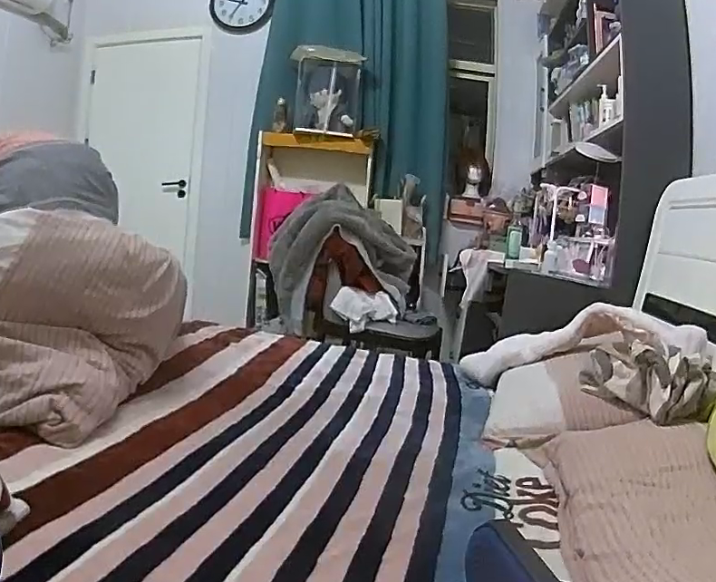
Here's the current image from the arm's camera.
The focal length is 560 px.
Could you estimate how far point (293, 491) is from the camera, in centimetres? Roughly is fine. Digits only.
68
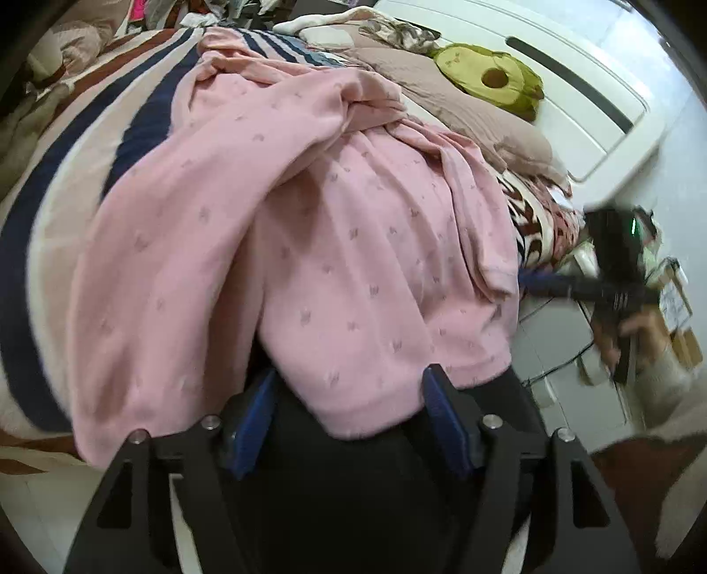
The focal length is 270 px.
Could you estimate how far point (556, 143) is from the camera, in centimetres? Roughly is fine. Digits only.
52
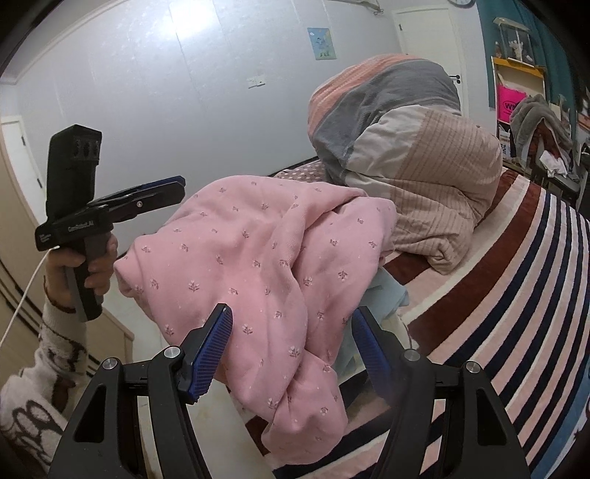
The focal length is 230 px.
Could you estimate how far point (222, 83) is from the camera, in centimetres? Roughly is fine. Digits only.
145
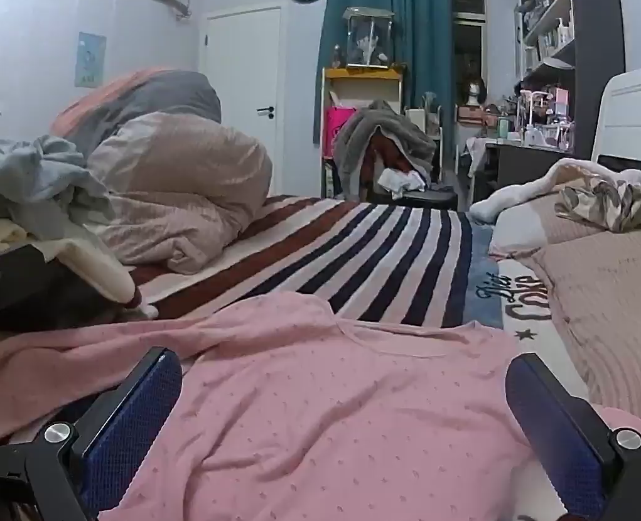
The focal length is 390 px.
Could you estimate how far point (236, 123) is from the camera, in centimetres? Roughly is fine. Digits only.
339
